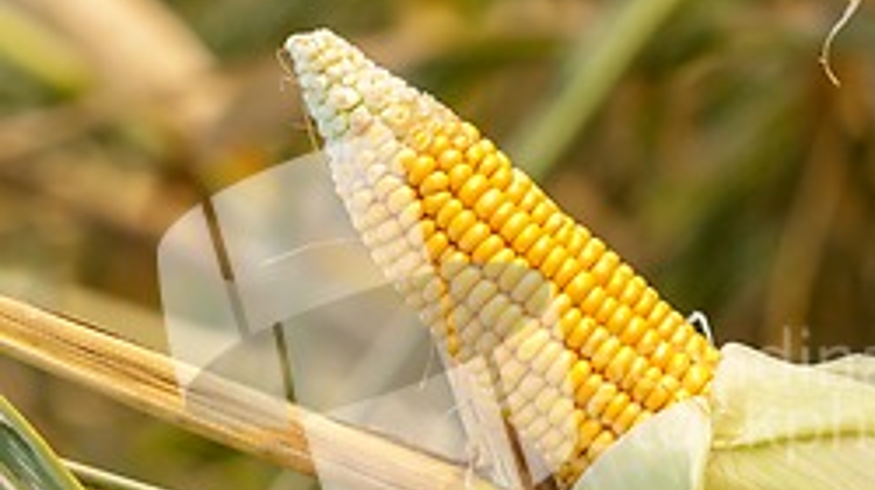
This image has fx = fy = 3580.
**Question:** What's the z-distance of the corn cob at <495, 264> from the camera?
**Answer:** I'd say 824 millimeters.

**Question:** dist the corn cob at <495, 264> to the surface at <400, 127>?
**Answer:** roughly 38 millimeters

**Question:** In this picture, how far from the camera is the surface at <400, 127>?
**Answer:** About 824 millimeters.

